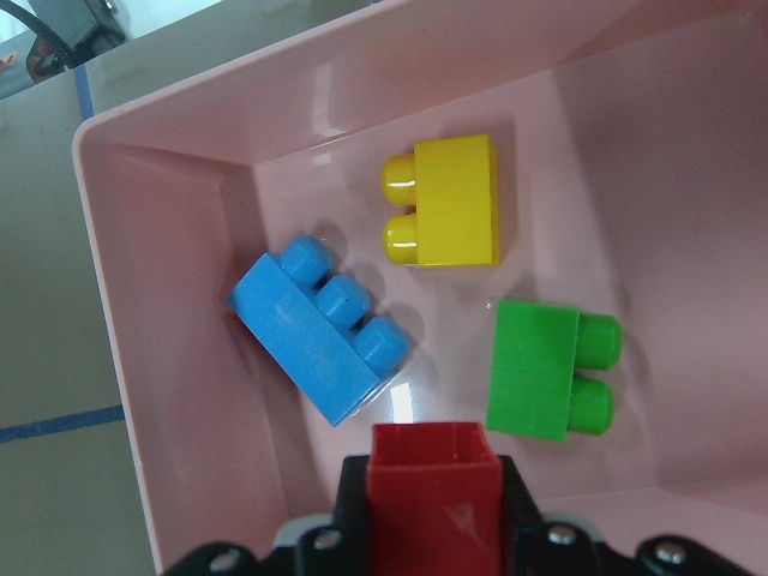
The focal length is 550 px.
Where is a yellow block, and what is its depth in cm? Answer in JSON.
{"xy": [449, 177], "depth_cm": 27.3}
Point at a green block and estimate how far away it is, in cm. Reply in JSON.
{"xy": [545, 342], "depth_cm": 25.9}
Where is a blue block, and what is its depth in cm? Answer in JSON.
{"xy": [305, 318], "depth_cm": 29.3}
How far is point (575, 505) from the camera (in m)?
0.283
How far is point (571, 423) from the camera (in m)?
0.261
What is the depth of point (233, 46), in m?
0.337
